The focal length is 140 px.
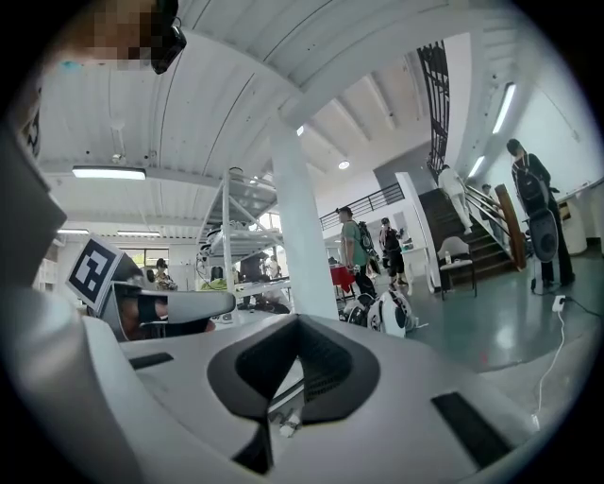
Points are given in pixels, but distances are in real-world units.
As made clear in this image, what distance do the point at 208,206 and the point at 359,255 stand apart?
3.171 meters

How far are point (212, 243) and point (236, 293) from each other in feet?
1.641

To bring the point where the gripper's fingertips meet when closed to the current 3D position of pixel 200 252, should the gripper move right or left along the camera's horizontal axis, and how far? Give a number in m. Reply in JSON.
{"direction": "left", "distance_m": 0.810}

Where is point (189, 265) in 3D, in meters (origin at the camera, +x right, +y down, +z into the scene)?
(-3.647, 0.782, 3.956)

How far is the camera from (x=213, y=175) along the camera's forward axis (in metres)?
1.973

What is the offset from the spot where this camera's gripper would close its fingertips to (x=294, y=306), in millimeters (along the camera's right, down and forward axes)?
(-32, 411, 852)

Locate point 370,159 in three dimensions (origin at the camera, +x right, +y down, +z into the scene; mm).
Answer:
(3060, -3587, 5373)

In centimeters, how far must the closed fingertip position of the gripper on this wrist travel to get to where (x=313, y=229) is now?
96.9

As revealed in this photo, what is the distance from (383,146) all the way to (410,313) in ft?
21.674

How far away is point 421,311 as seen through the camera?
4.056 ft

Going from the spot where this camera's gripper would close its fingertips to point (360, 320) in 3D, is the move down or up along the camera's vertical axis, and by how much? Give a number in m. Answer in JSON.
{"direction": "down", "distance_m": 0.558}

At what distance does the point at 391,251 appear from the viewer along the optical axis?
2.635 meters

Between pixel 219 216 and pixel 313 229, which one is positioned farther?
pixel 219 216

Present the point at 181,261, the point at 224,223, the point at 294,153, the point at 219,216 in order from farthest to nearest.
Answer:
the point at 181,261 > the point at 219,216 > the point at 294,153 > the point at 224,223

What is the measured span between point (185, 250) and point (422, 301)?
6146 millimetres

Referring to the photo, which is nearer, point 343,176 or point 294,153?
point 294,153

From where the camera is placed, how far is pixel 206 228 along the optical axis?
1.571 meters

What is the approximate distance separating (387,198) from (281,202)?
554.1cm

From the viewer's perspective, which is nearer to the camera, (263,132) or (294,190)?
(294,190)

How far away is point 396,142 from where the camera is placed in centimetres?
450.9

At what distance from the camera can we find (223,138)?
1410mm

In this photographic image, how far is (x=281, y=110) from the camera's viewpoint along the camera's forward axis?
3.938 ft

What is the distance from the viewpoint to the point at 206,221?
1413 mm

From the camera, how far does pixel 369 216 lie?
546.1cm

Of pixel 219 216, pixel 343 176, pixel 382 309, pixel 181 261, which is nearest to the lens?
pixel 382 309

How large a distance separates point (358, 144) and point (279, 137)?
224.53 inches

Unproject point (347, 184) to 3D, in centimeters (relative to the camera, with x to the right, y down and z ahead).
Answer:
(221.4, -264.4, 623.6)
